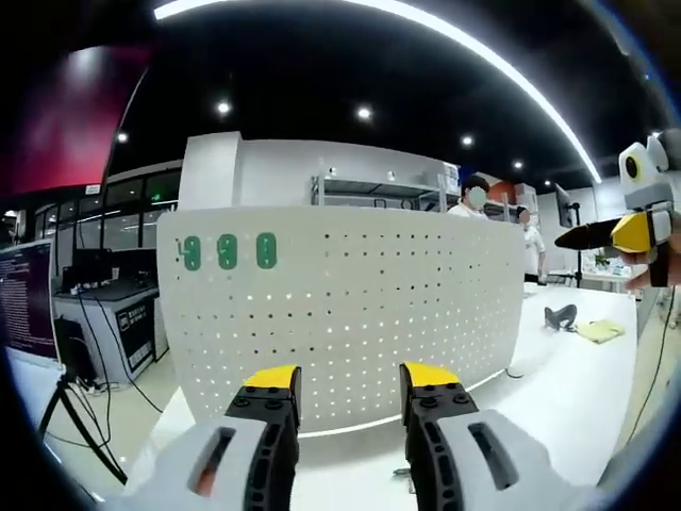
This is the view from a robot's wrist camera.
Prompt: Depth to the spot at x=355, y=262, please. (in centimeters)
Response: Roughly 30.2 centimeters

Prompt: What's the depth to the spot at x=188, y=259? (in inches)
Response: Roughly 9.5 inches

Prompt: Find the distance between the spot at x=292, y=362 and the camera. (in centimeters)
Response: Roughly 28.4 centimeters

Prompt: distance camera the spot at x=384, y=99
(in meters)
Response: Roughly 2.264 meters

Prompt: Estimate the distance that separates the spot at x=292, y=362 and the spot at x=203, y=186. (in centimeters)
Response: Roughly 259.2 centimeters

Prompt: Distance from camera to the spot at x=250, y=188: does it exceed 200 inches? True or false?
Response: False

